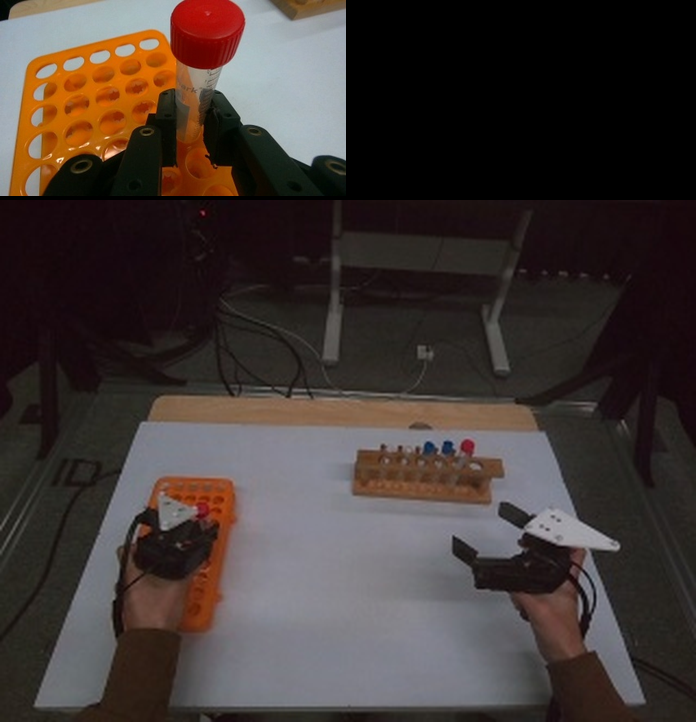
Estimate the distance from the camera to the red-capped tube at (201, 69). About 4.7 centimeters
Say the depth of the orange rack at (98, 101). About 13.2 centimeters
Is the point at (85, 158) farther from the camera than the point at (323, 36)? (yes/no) No
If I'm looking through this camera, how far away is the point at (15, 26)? About 26.0 centimeters
